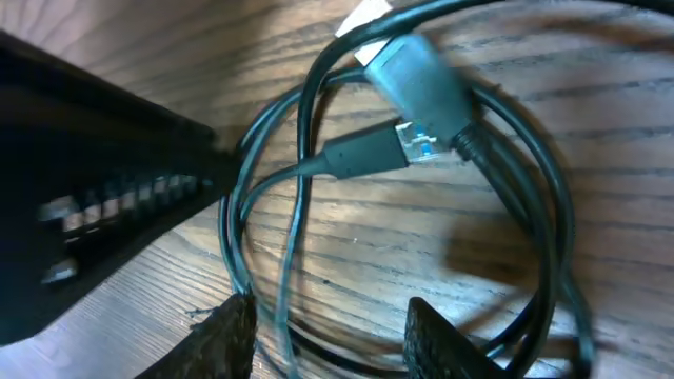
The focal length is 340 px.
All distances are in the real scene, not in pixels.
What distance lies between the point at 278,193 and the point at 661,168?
0.115m

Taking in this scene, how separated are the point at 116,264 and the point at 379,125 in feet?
0.304

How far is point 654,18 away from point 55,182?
0.450 feet

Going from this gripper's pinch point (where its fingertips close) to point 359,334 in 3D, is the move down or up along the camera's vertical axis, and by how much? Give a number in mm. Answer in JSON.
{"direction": "down", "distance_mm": 22}

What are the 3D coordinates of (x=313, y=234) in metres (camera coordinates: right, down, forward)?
(-0.008, 0.018, 0.133)

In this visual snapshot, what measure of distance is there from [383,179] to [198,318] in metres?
0.138

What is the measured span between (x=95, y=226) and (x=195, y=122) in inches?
2.11

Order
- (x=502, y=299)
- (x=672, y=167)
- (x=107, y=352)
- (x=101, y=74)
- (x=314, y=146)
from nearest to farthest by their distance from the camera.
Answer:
(x=672, y=167), (x=502, y=299), (x=314, y=146), (x=101, y=74), (x=107, y=352)

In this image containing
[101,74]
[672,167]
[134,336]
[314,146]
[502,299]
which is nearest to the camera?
[672,167]

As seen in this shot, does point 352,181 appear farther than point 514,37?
Yes

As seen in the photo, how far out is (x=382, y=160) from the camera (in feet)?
0.336

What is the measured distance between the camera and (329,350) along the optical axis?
142 mm

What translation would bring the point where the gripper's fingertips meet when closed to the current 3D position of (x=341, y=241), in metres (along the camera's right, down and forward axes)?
(0.003, -0.015, 0.032)

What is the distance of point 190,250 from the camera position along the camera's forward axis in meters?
0.176

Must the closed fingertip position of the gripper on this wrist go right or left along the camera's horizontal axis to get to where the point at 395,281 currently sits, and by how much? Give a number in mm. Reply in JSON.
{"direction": "right", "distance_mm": 22}

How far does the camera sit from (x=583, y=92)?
0.268 feet

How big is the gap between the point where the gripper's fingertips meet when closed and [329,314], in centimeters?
4.6

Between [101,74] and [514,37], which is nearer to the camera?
[514,37]

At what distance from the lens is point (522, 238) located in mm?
96

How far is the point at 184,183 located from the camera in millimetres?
124

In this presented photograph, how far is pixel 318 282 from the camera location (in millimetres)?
137

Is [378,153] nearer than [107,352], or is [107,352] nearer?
[378,153]

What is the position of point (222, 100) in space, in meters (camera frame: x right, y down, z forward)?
(-0.047, -0.037, 0.142)

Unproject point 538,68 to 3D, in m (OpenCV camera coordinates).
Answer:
(0.052, -0.030, 0.085)

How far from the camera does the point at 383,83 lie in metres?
0.095

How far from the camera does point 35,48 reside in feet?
0.320

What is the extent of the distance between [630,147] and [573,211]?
0.019 meters
